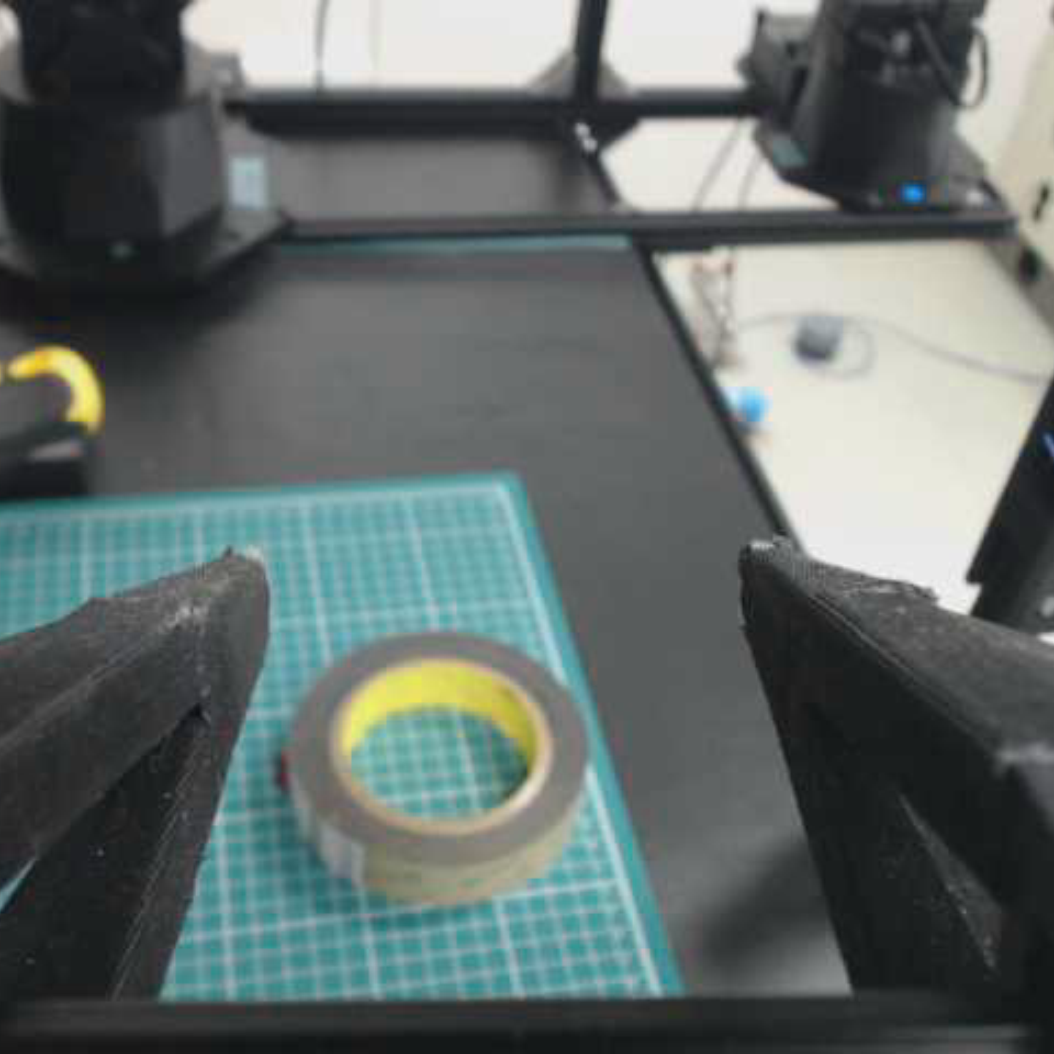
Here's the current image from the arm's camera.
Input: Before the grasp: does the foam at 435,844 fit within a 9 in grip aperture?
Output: yep
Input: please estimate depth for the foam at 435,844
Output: 51.2 cm
